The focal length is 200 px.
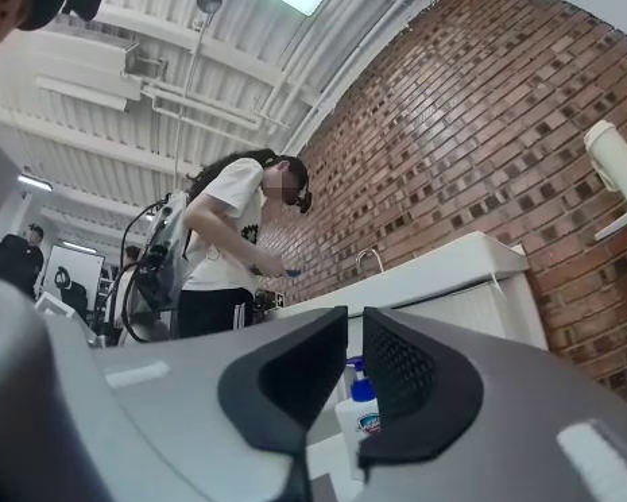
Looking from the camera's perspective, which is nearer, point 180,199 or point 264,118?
point 180,199

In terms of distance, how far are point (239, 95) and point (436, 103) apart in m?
2.083

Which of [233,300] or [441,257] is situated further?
[233,300]

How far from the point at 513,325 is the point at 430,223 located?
2.002 ft

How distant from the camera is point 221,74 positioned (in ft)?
5.233

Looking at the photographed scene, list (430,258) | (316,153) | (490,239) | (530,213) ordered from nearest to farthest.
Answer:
(490,239)
(430,258)
(530,213)
(316,153)

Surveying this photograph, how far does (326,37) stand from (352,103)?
65.6 centimetres

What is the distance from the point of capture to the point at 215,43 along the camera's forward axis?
118.8 cm

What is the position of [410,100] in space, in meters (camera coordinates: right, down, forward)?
(0.493, -0.797, 0.812)

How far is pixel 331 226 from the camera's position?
1.327 metres

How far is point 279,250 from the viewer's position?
2.064 m

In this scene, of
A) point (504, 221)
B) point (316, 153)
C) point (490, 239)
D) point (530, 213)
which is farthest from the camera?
point (316, 153)

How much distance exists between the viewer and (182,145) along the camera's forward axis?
93.80 inches

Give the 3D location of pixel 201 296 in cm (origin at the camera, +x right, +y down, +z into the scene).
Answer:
(-28.1, 11.8, 50.6)

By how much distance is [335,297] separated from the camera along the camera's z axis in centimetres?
38.1

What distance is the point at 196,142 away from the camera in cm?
237.3

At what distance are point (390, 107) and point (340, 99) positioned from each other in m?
0.767

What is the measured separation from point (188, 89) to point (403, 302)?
99.30 inches

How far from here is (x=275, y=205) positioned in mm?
2395

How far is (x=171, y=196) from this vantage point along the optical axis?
2.006 feet

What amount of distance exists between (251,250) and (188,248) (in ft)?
0.588

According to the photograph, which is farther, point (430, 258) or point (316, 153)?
point (316, 153)

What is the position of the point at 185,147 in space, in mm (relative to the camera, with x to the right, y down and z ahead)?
(-1816, -1310, 2433)
